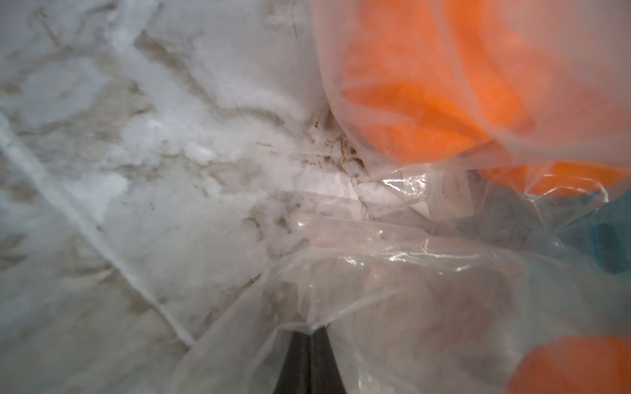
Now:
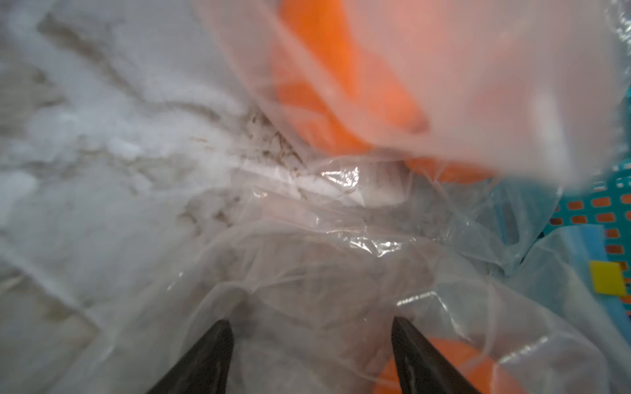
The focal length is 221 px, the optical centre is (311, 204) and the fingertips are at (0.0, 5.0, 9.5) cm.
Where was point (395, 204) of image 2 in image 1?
[464, 217]
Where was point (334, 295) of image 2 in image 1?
[396, 317]
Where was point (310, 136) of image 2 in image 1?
[386, 141]
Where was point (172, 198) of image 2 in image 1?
[239, 202]
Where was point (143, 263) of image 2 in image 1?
[210, 265]
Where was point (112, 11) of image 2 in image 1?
[194, 24]
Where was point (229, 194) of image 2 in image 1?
[290, 200]
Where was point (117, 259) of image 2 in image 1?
[189, 259]
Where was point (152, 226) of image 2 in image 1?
[220, 228]
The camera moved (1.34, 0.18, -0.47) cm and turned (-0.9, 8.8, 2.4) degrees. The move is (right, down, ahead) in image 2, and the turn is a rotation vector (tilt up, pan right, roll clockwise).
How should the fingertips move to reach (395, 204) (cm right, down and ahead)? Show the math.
Same point in image 1: (464, 217)
Lens distortion: small
Corrected for the turn = (464, 217) rotated by (0.9, -8.8, -2.4) degrees = (419, 207)
Disparity in x = 419 - 395 = 24 px
Pixels from centre = 419 - 311 = 108 px
Depth = (focal length × move right - pixels from centre × move ahead) / disparity = (221 × 1.34 - 108 × (-0.47)) / 24 = (296.14 - (-50.76)) / 24 = 346.9 / 24 = 14.5 cm
Right of the camera = (x - centre x) × depth / focal length = (395 - 311) × 14.5 / 221 = 5.5 cm
Down from the camera = (y - centre y) × depth / focal length = (204 - 204) × 14.5 / 221 = 0.0 cm
Offset = (right, down, depth) - fingertips = (5.5, 0.0, 14.5) - (0.0, 5.0, 9.5) = (5.5, -5.0, 5.0) cm
Would the fingertips close on that exact spot? no
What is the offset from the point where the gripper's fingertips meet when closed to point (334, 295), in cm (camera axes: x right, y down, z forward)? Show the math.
Same point in image 1: (396, 317)
Lens distortion: small
Corrected for the turn = (396, 317) rotated by (0.9, -8.8, -2.4) degrees = (363, 305)
Disparity in x = 363 - 334 = 29 px
Pixels from centre = 363 - 311 = 52 px
Depth = (focal length × move right - pixels from centre × move ahead) / disparity = (221 × 1.34 - 52 × (-0.47)) / 29 = (296.14 - (-24.44)) / 29 = 320.58 / 29 = 11.1 cm
Right of the camera ≈ 1.1 cm
Down from the camera ≈ 4.2 cm
Offset = (right, down, depth) - fingertips = (1.1, 4.2, 11.1) - (0.0, 5.0, 9.5) = (1.1, -0.8, 1.6) cm
Would the fingertips close on that exact spot? no
